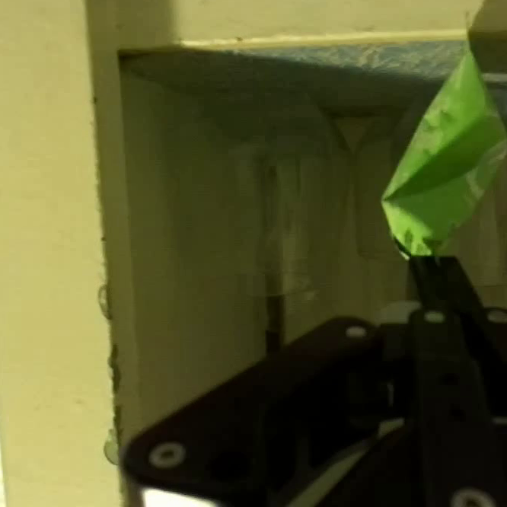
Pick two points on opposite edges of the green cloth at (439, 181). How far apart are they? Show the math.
Real size ≈ 5.4 cm
Edges: (403, 254), (487, 89)
Size in pixels = √((487 − 403)² + (254 − 89)²) = 185 px
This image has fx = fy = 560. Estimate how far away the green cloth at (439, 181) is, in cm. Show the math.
Distance = focal length × real size ÷ size in pixels = 560 × 5.4 ÷ 185 = 16.3 cm
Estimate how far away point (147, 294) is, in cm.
25.9
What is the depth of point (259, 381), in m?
0.103
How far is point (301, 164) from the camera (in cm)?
34.8
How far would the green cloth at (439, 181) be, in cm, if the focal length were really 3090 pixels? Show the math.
Distance = focal length × real size ÷ size in pixels = 3090 × 5.4 ÷ 185 = 90.2 cm
